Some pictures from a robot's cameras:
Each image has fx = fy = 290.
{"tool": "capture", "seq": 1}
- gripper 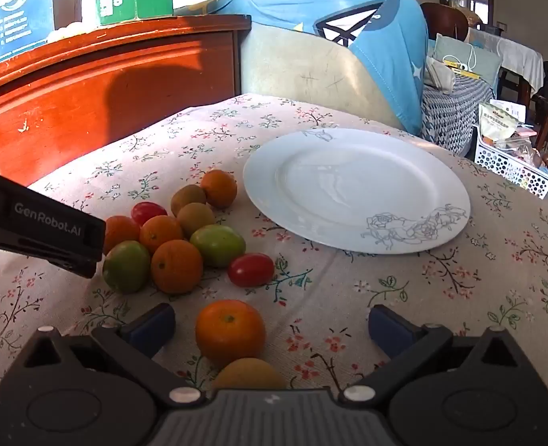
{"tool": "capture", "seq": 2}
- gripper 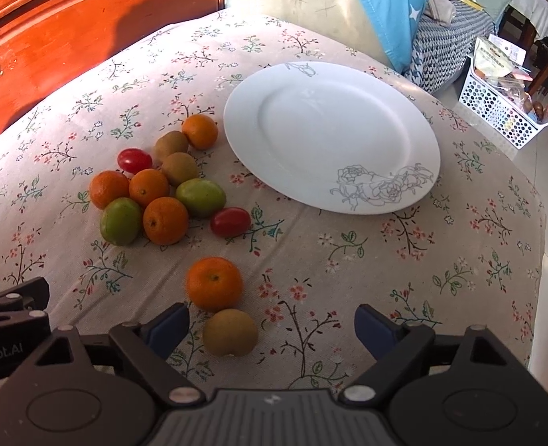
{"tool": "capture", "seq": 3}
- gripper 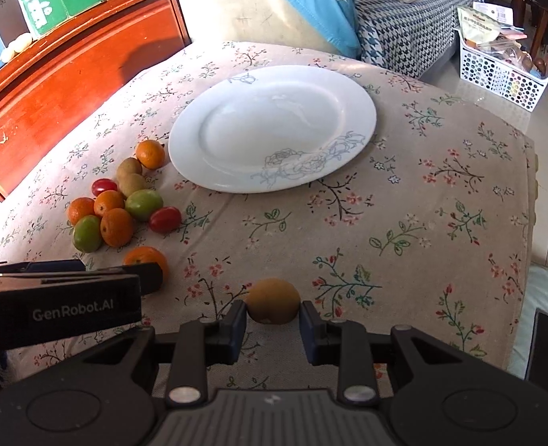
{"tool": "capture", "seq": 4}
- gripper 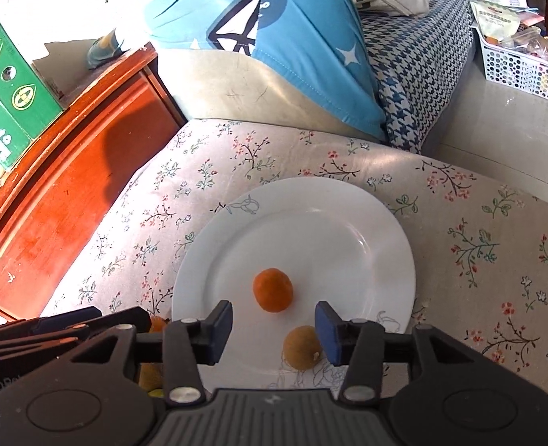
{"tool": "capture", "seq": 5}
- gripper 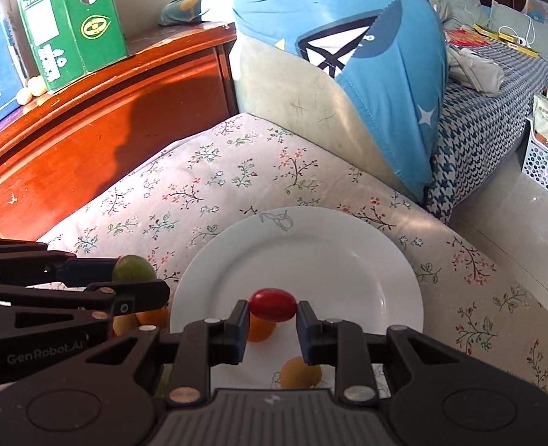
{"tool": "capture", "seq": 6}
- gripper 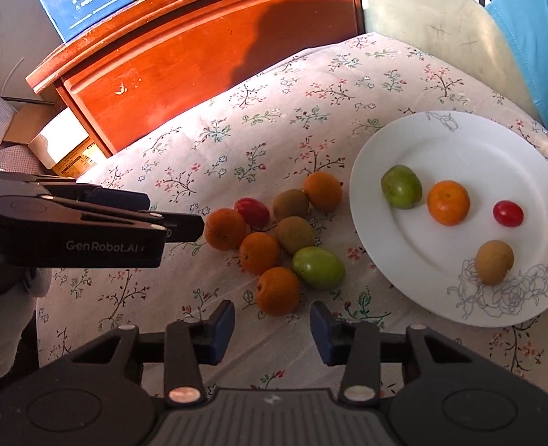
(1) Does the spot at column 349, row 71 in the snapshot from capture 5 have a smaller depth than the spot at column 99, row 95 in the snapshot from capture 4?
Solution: yes
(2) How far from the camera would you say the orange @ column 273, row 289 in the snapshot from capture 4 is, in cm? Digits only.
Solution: 21.0
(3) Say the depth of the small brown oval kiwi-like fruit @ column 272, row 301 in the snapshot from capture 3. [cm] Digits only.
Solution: 13.8
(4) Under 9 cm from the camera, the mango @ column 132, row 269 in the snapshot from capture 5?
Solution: no
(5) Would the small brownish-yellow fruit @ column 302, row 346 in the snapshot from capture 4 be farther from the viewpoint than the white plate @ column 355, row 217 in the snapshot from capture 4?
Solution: no
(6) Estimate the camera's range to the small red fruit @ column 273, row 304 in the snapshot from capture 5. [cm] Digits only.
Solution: 14.0
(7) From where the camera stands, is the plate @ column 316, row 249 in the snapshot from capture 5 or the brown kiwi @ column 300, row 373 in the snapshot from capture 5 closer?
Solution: brown kiwi
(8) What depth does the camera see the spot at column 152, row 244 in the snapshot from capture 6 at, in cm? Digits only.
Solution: 12.8
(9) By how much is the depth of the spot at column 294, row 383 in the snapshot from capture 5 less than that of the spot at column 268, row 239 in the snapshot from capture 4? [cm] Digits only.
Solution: 9.1
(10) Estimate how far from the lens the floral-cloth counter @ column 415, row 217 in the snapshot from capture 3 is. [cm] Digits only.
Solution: 20.0
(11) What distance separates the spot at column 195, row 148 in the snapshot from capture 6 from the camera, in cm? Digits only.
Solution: 31.8
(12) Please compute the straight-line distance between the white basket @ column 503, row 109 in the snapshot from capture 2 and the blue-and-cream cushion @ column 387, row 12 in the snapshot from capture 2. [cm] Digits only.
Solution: 94.1
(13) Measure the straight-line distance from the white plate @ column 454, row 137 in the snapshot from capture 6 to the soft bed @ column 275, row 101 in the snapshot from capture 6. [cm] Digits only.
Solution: 20.5
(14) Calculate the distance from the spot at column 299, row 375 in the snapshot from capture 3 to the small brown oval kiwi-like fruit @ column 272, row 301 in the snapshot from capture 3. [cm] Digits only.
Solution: 5.0
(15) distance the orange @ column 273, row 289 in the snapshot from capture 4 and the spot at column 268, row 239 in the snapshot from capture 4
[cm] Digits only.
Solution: 6.2
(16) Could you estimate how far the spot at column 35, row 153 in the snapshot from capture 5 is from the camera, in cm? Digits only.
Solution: 29.1
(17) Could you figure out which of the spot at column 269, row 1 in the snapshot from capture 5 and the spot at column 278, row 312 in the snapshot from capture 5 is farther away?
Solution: spot at column 269, row 1 in the snapshot from capture 5
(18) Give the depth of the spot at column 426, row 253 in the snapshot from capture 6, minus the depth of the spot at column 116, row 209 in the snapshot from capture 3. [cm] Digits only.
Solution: -3.1
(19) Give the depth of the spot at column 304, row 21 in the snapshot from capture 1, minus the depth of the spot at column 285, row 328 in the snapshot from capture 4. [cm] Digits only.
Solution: 16.4
